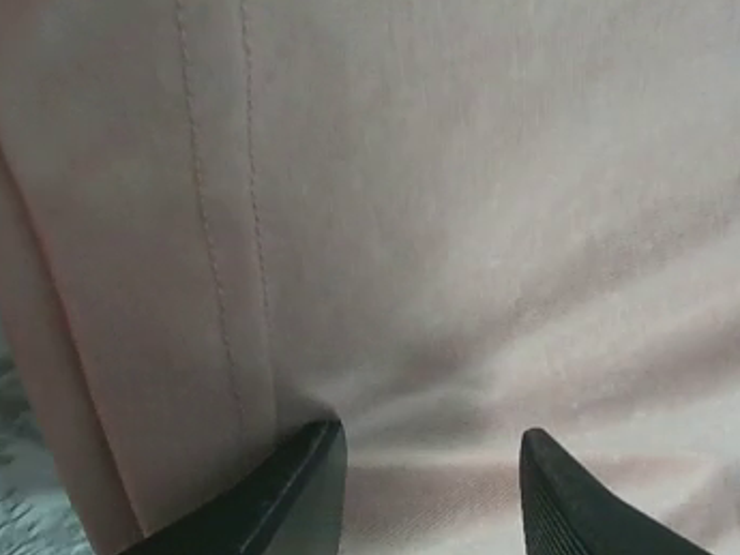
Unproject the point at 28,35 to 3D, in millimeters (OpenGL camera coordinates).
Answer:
(-38, 27, -99)

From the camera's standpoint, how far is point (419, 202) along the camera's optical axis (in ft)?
0.429

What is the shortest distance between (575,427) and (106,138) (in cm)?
11.4

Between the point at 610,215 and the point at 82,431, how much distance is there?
0.095 m

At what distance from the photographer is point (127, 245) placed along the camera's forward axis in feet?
0.383

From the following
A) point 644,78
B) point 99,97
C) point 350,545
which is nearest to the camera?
point 99,97

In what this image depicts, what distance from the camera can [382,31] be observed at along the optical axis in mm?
115

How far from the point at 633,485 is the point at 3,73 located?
16.6 centimetres

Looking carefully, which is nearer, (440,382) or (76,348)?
(76,348)

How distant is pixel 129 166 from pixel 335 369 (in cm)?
5.0

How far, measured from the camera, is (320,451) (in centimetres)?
12.8

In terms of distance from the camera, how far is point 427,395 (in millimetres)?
152

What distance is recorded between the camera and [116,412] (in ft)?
0.428

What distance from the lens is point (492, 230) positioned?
0.455 ft

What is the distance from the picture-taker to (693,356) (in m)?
0.177

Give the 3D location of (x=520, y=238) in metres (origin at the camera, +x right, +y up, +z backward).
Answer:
(0.026, 0.006, -0.142)

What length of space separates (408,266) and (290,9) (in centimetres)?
4.5

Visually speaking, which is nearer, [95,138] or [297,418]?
[95,138]

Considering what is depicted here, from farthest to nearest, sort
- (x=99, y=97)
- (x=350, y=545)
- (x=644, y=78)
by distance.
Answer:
(x=350, y=545) → (x=644, y=78) → (x=99, y=97)

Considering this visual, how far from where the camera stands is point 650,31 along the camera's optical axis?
5.19 inches

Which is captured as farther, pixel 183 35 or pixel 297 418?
pixel 297 418

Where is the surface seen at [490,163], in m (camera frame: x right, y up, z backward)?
(0.019, 0.018, -0.132)

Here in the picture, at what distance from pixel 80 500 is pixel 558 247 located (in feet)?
0.299
